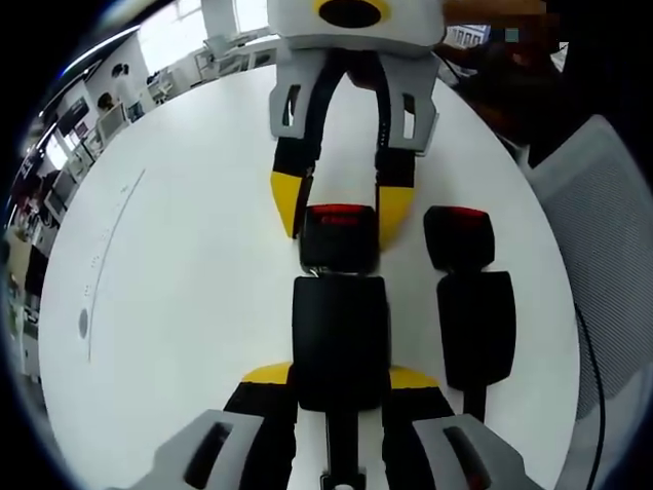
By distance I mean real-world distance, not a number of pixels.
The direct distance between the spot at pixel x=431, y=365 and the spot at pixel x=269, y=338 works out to 0.110 meters.
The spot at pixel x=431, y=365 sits 0.115 meters from the camera.
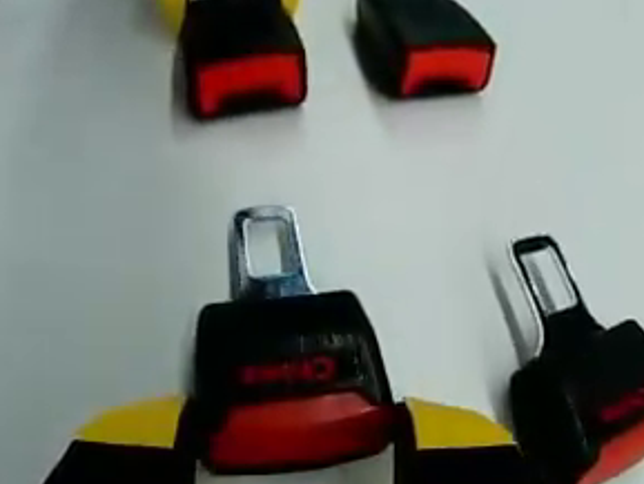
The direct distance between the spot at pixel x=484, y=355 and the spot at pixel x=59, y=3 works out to 0.319 meters.
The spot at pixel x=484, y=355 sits 0.154 meters from the camera.
